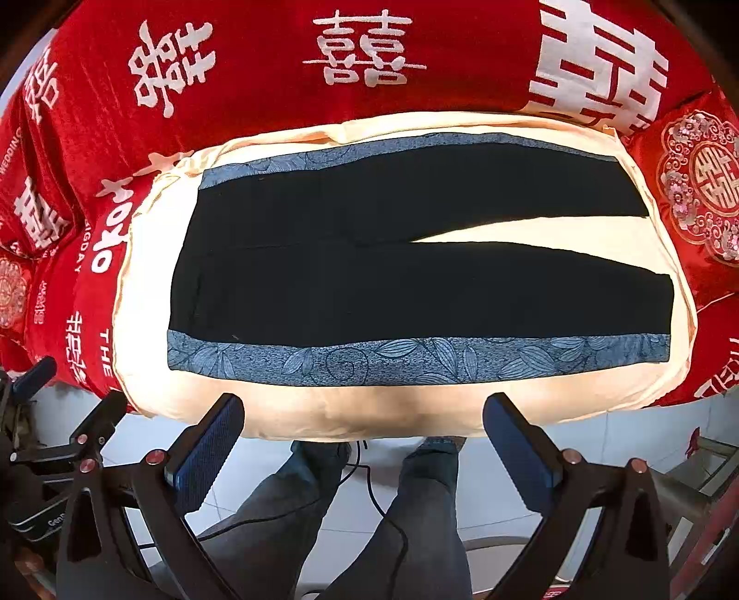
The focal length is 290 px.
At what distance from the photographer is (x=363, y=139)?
423 millimetres

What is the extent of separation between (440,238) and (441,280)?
57mm

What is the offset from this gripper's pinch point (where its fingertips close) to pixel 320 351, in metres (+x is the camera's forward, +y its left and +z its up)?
(0.205, 0.048, -0.009)

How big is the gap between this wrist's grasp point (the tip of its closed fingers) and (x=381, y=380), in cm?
20.8

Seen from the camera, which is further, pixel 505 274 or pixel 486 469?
pixel 486 469

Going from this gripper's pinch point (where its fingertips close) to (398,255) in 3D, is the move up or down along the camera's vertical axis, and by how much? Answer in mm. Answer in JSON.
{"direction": "up", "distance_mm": 109}

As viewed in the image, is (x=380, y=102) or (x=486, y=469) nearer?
(x=380, y=102)

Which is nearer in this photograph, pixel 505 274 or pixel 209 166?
pixel 505 274

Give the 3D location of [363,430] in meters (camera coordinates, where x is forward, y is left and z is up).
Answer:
(0.374, -0.005, -0.164)

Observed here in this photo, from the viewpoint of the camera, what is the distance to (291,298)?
355 mm

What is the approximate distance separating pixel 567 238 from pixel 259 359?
17.73 inches

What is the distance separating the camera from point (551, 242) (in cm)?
31.5

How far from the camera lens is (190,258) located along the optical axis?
0.394 metres

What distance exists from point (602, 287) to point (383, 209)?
0.328 metres

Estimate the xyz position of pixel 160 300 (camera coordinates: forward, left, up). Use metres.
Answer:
(0.397, 0.337, 0.021)

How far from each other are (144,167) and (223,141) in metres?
0.219

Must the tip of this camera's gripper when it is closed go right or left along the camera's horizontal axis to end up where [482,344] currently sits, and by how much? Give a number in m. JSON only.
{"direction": "right", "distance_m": 0.142}

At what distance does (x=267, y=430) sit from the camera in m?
0.402

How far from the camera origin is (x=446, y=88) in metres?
0.337

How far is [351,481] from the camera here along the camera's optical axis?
0.836 meters

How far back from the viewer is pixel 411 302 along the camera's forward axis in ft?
1.089

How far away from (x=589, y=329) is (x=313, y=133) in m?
0.528

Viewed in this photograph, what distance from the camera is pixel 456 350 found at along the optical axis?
31.8 centimetres

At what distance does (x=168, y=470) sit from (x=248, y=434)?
40.9 cm

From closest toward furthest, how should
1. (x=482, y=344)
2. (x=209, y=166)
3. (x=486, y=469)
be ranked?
(x=482, y=344) < (x=209, y=166) < (x=486, y=469)

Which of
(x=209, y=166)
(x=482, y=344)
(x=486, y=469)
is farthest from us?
(x=486, y=469)

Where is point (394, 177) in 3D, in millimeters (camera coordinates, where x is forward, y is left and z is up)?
(377, -49, 195)
